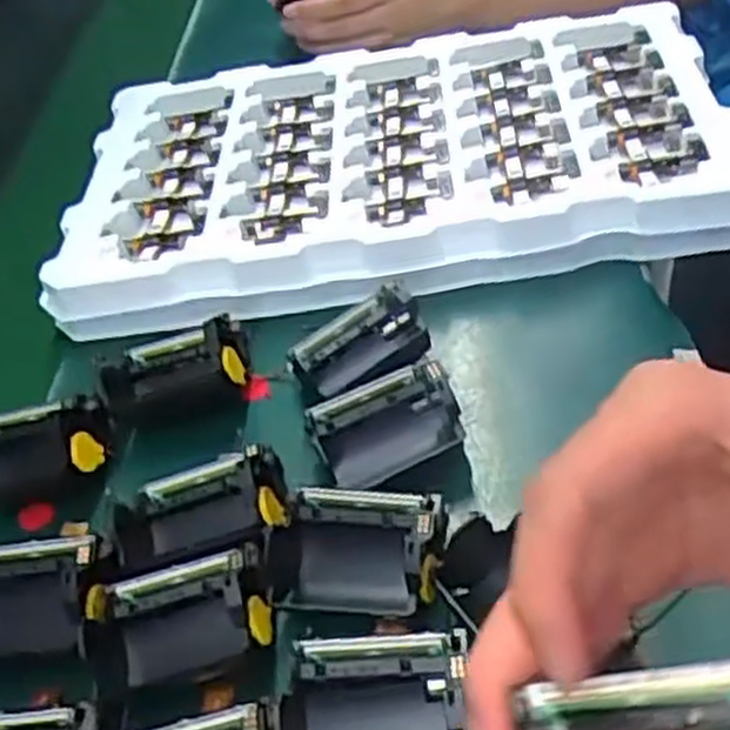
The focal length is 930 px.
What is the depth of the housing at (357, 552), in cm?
39.7
